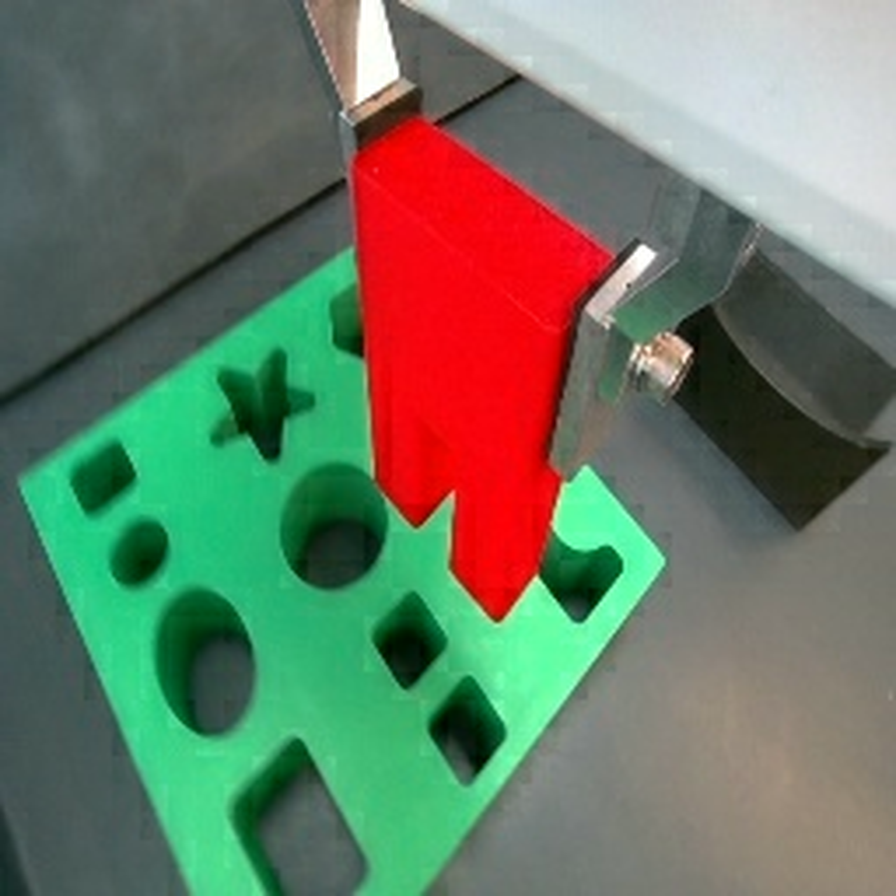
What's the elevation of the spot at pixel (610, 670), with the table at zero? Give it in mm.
0
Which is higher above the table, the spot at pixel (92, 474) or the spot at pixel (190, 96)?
spot at pixel (190, 96)
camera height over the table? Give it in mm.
300
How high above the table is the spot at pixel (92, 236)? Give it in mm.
39
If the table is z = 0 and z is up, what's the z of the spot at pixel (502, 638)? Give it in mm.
50
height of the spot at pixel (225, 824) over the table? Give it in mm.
49
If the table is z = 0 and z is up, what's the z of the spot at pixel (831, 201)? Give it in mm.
263
